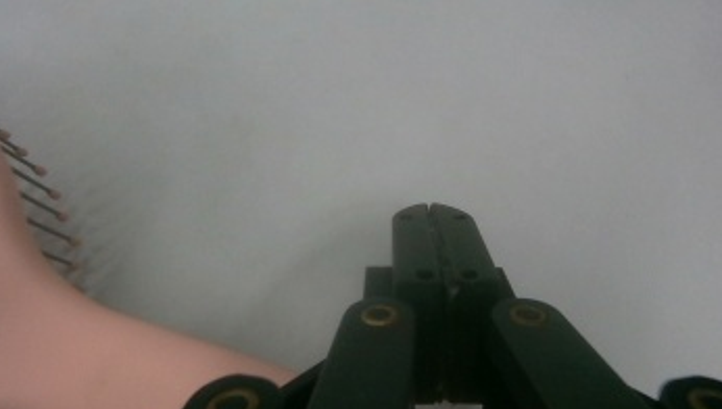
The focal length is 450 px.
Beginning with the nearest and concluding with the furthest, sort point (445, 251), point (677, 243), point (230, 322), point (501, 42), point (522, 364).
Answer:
point (522, 364) < point (445, 251) < point (230, 322) < point (677, 243) < point (501, 42)

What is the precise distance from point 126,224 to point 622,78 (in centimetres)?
16.4

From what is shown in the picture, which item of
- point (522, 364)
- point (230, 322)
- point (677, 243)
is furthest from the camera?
point (677, 243)

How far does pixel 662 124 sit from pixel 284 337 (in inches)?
5.63

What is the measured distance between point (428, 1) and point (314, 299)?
0.111 meters

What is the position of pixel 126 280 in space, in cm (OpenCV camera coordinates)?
(-5.3, 1.7, 10.5)

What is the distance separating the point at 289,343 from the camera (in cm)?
10.4

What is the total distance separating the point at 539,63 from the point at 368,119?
0.067 meters

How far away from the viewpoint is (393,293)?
0.257 ft

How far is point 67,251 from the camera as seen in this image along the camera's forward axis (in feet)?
0.348

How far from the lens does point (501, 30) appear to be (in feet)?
0.517

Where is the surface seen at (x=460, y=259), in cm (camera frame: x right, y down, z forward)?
(1.8, 1.0, 8.1)

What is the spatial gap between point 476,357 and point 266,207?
0.065 metres

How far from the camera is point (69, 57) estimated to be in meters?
0.128

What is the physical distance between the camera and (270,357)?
0.334 feet

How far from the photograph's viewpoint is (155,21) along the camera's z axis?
137 millimetres

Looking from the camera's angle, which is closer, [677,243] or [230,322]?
[230,322]

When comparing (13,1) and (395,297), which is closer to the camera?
(395,297)

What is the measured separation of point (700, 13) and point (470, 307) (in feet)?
0.612

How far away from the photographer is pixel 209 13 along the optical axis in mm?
141

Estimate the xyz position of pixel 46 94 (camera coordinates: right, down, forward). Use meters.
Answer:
(-0.081, -0.028, 0.122)

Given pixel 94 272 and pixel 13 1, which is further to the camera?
pixel 13 1

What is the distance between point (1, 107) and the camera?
119mm
